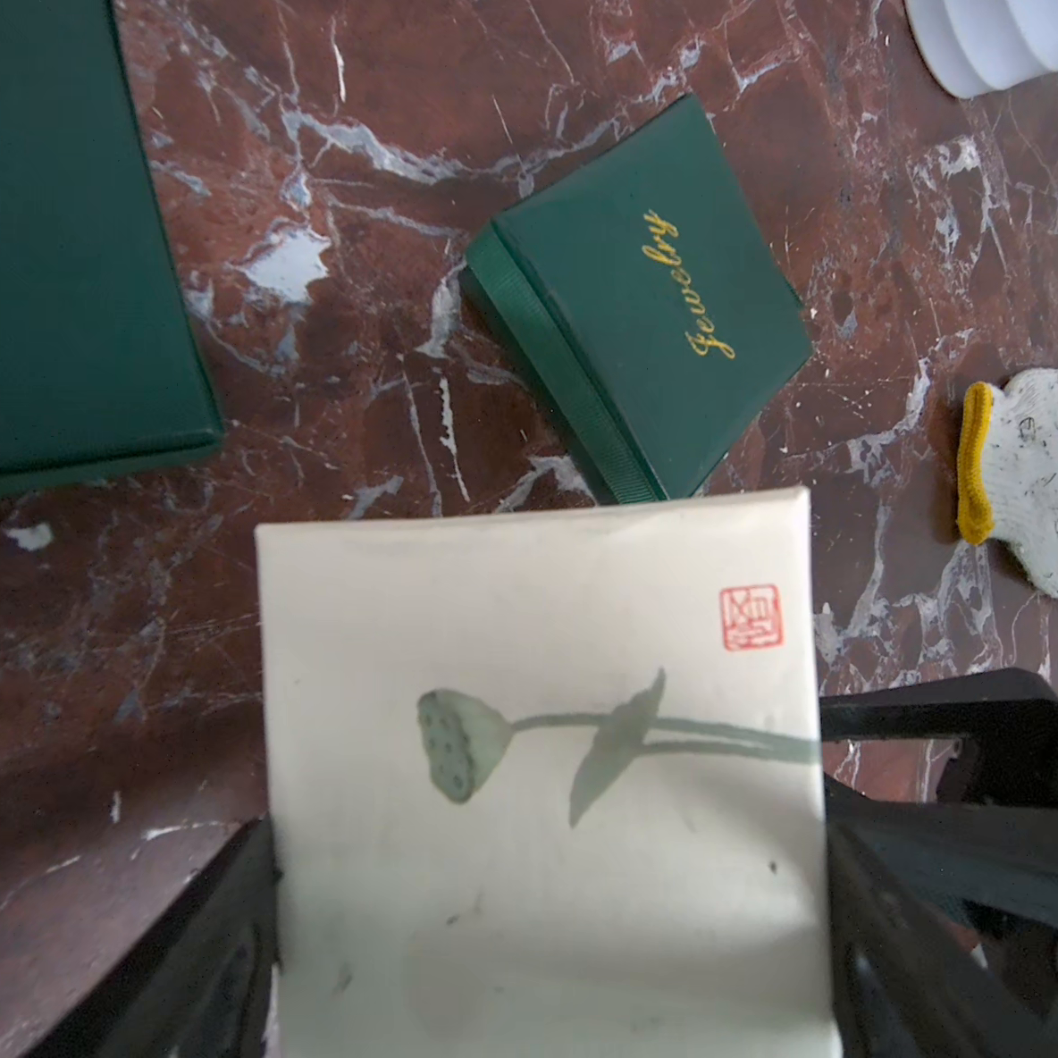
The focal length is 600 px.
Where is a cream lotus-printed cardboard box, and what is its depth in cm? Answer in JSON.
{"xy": [546, 776], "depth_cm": 8.9}
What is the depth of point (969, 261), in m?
0.343
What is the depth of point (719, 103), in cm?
23.7
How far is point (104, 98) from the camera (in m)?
0.101
